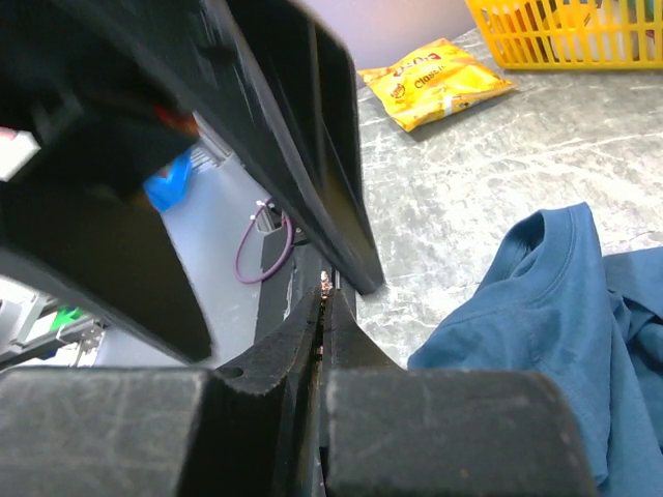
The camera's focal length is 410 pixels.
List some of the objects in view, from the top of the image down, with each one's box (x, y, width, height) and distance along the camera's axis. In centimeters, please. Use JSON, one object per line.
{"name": "yellow plastic basket", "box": [466, 0, 197, 69], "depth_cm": 51.5}
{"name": "yellow chip bag", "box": [358, 38, 156, 93], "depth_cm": 60.4}
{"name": "blue cloth", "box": [408, 204, 255, 293], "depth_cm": 28.5}

